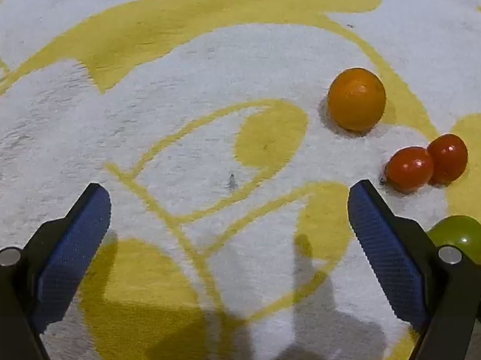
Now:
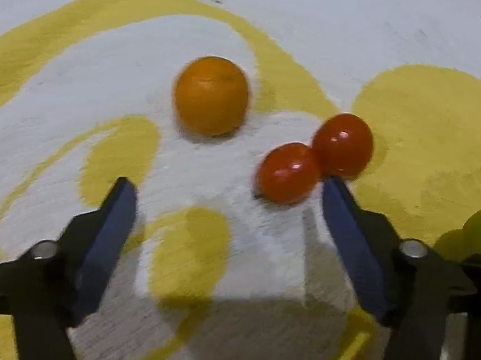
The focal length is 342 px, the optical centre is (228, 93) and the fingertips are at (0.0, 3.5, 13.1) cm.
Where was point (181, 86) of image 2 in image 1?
[338, 85]
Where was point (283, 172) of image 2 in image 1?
[409, 166]
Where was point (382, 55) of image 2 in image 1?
[469, 101]
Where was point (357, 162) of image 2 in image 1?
[455, 170]
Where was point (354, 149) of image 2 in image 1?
[457, 161]
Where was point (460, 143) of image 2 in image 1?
out of view
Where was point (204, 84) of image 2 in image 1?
[362, 88]
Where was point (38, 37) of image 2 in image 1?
[181, 11]
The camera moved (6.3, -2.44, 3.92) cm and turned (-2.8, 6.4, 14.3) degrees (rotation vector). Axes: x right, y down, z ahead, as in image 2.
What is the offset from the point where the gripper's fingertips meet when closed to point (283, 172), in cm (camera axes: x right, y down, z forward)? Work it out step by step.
Match in image 1: (409, 166)
Lens distortion: too large to triangulate
Depth by eye ~ 13.5 cm
Right of the camera = (x - centre x) * depth / focal length = (283 - 228) * 13.5 / 342 = 2.2 cm
Down from the camera = (y - centre y) * depth / focal length = (172 - 93) * 13.5 / 342 = 3.1 cm
From the fingertips = (right, down, depth) - fingertips = (2.2, 3.1, 13.5) - (0.0, 3.5, 13.1) = (2.2, -0.4, 0.4) cm
Between the fingers? maybe
